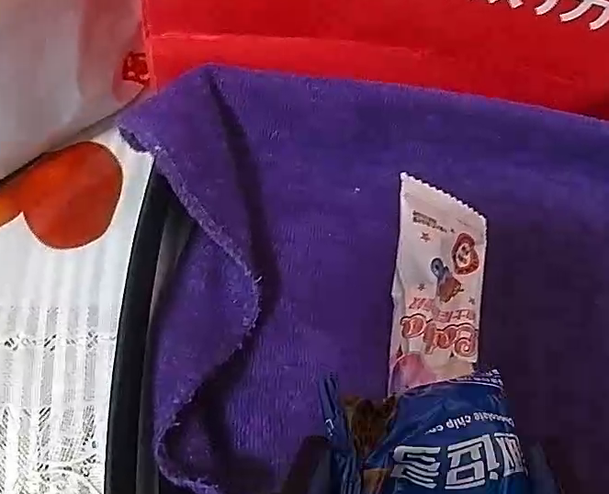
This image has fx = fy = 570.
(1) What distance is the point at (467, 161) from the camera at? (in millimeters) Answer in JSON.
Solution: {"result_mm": 209}
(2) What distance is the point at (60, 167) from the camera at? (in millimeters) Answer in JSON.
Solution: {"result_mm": 214}
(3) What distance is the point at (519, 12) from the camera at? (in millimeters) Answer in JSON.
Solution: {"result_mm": 173}
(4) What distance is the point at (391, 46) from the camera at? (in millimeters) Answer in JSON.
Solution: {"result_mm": 191}
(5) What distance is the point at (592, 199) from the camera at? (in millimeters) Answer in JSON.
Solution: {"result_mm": 215}
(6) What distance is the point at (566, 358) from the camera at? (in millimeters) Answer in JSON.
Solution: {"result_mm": 180}
